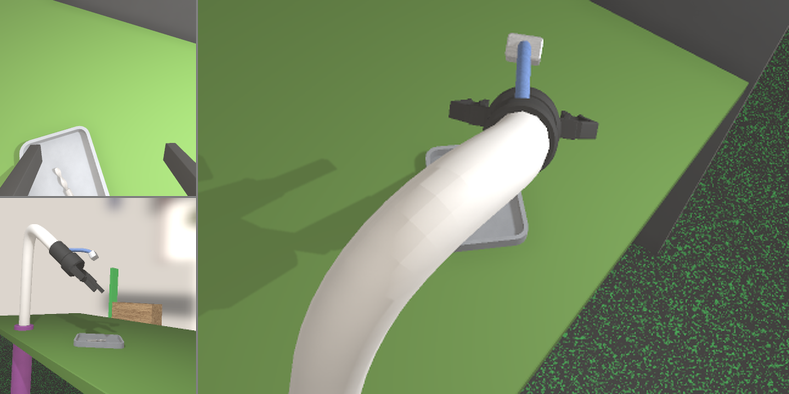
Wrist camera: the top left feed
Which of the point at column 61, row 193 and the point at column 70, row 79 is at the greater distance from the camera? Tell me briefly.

The point at column 70, row 79, it's more distant.

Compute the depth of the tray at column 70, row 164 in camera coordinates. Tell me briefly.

284 mm from the camera.

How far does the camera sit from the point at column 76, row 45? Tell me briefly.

I'd say 463 mm.

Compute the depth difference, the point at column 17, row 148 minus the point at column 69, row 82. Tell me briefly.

Just about -91 mm.

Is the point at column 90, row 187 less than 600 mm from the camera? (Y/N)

Y.

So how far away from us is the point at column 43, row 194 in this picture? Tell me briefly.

Somewhere near 256 mm.

